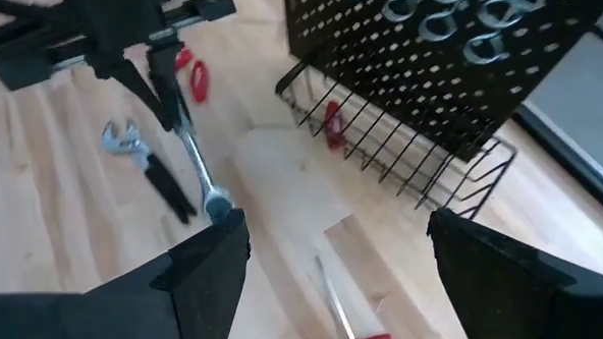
The spot at (114, 289) is at a depth of 59 mm.
The spot at (313, 288) is at a depth of 387 mm.
The spot at (426, 67) is at a depth of 345 mm.
The spot at (219, 6) is at a depth of 282 mm.
The spot at (298, 112) is at a depth of 489 mm.
The spot at (544, 277) is at a depth of 60 mm.
Measured point to point, the spot at (313, 288) and the spot at (298, 112) are 247 mm apart.
